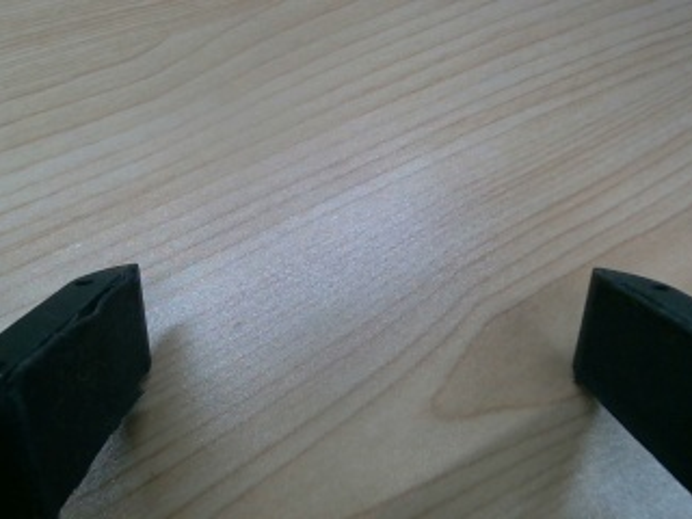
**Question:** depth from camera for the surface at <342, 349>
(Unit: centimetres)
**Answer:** 10.5 cm

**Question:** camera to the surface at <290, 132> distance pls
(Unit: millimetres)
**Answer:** 130 mm

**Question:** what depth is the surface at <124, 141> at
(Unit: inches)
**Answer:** 4.9 in

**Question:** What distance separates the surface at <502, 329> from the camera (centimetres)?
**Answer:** 11.0 cm

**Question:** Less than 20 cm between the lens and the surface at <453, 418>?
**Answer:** Yes

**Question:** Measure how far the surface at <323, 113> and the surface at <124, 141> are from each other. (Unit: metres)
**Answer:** 0.056 m

